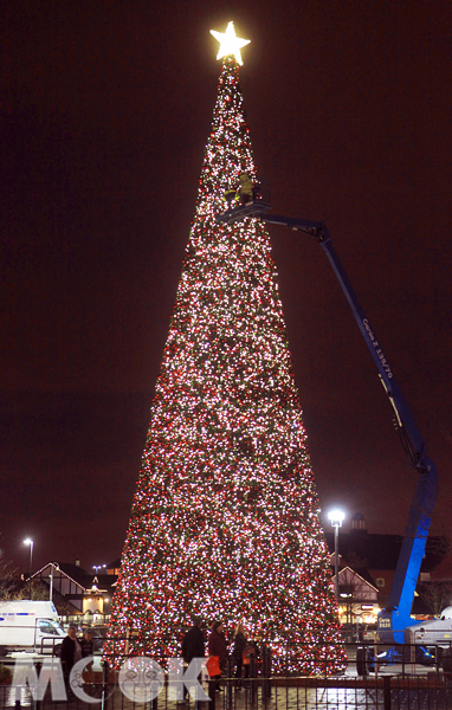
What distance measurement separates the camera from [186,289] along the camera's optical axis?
2144cm

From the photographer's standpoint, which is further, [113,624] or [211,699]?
[113,624]

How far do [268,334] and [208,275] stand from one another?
201 centimetres

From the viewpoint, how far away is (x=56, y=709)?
15.6 metres

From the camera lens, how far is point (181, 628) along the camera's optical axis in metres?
19.0

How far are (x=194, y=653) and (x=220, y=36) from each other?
626 inches

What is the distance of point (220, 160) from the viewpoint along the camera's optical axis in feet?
72.8

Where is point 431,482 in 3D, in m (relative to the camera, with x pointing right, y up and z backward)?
(5.47, -3.39, -23.75)

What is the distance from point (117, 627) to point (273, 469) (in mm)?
4888

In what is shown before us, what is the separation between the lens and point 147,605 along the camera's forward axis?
63.7ft

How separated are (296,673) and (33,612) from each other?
19.8 metres

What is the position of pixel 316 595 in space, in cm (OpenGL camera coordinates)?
(200, -531, -1969)

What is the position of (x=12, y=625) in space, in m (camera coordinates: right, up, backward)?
(-8.40, -10.64, -35.09)

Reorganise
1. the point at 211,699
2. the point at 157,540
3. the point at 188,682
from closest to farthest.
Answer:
the point at 211,699 < the point at 188,682 < the point at 157,540

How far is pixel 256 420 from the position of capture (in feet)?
66.6

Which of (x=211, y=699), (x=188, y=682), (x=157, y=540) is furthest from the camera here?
(x=157, y=540)

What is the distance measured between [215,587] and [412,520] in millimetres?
6933

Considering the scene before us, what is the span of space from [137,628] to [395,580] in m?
7.56

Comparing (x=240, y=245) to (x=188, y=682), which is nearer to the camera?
(x=188, y=682)

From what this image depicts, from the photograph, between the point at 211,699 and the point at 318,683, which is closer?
the point at 211,699

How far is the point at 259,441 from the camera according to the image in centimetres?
2017

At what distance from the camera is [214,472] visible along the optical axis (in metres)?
19.9

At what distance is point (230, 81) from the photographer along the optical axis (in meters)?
23.1
